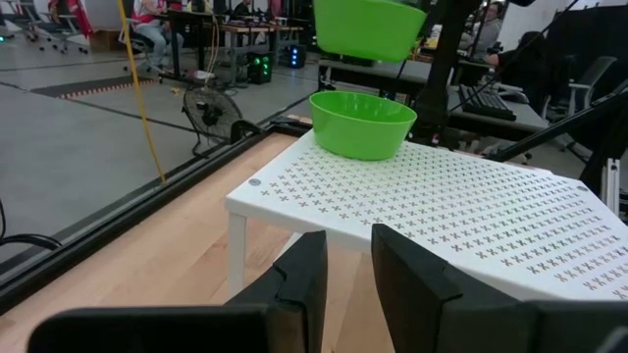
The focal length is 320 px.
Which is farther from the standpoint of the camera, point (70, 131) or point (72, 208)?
point (70, 131)

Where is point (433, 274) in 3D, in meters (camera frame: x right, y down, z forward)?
(0.026, 0.021, 0.069)

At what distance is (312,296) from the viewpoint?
0.07 metres

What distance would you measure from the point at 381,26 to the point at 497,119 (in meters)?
0.94

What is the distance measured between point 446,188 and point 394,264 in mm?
227

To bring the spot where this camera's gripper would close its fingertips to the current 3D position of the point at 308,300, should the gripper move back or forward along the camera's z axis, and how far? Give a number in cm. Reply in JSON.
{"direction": "back", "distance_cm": 4.7}

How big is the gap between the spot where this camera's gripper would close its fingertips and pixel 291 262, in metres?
0.04

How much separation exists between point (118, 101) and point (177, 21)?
1107 millimetres

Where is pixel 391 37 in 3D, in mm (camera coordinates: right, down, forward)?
(74, -142, 316)

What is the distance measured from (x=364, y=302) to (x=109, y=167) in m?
2.24

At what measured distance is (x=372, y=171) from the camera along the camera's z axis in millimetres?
298

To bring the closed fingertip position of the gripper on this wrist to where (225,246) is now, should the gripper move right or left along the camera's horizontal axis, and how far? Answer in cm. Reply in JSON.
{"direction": "left", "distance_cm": 13.4}

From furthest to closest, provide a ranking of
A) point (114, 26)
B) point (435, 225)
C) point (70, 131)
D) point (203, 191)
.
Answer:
point (114, 26) > point (70, 131) > point (203, 191) > point (435, 225)

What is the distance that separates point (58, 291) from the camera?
1.086 ft

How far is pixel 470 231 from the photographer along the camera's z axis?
22.5 cm

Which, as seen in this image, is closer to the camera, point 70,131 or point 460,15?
point 460,15

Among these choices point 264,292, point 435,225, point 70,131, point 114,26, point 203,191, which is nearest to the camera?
point 264,292

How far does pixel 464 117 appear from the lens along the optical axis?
3.564ft

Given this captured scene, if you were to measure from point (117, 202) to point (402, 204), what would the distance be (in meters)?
1.92

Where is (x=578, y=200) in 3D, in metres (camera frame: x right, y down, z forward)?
(0.244, 0.019, 0.292)

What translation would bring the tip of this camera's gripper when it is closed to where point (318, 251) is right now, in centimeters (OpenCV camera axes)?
(-1.0, 0.0, -2.5)

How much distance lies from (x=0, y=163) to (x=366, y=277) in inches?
100.89

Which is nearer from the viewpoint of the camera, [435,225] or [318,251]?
[318,251]

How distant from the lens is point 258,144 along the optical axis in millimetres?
750

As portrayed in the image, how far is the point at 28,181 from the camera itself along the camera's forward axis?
1.83 meters

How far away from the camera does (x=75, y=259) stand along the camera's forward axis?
1.194 ft

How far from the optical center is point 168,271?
37.7 cm
